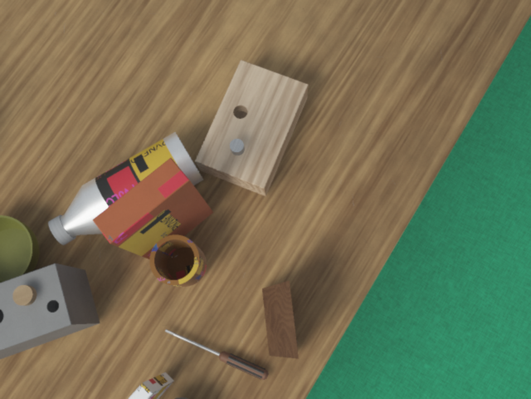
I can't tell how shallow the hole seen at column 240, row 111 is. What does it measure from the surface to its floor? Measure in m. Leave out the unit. 0.02
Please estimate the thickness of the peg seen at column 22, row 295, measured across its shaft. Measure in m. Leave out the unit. 0.02
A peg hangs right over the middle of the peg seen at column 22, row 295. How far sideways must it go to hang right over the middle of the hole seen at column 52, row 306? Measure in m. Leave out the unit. 0.03
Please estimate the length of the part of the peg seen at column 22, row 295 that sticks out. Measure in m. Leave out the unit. 0.01
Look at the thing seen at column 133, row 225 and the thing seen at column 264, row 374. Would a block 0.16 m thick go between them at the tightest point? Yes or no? No.
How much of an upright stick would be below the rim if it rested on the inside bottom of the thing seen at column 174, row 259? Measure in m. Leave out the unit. 0.05
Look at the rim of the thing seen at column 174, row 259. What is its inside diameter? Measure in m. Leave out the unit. 0.04
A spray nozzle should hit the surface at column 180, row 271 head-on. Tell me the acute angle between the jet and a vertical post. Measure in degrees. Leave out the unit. 0
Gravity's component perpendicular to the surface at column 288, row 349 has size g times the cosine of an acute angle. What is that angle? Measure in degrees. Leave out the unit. 70
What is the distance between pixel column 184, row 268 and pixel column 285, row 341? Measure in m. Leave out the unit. 0.14
